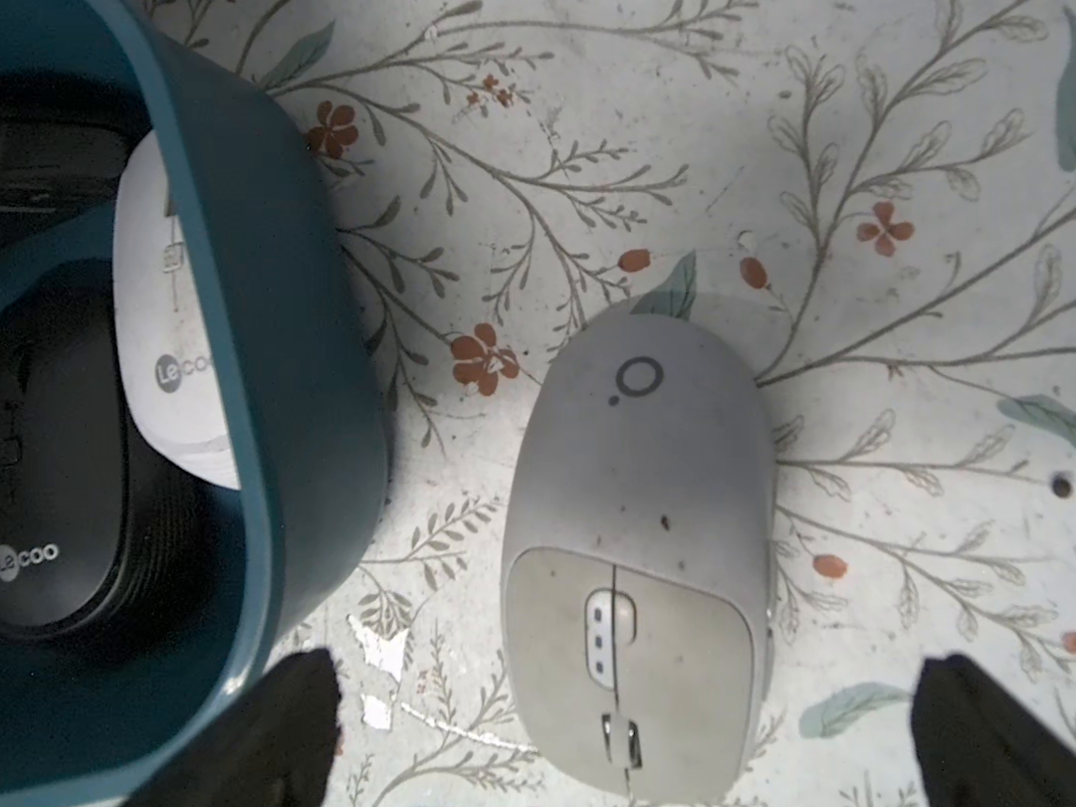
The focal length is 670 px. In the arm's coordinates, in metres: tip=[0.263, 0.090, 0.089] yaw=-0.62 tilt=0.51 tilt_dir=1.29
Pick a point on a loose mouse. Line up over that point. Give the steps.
Loose mouse: at (637, 509)
Going straight down, the gripper lands at: (677, 576)
Error right in the image ≈ -0.009 m
Error up in the image ≈ 0.012 m
Image right, in the arm's axes = (cos(yaw), sin(yaw)) = (cos(-0.62), sin(-0.62)) = (0.814, -0.581)
Image up, in the arm's axes = (-sin(yaw), cos(yaw)) = (0.581, 0.814)
Move = error right * image right + error up * image up = -0.009 * (0.814, -0.581) + 0.012 * (0.581, 0.814) = (0.000, 0.015) m
New position = tip + move = (0.263, 0.090) + (0.000, 0.015) = (0.263, 0.105) m
Distance to move = sqrt(0.000^2 + 0.015^2) = 0.015 m
Lined up before moving (within 0.02 m)? 0.015 < 0.02, so yes
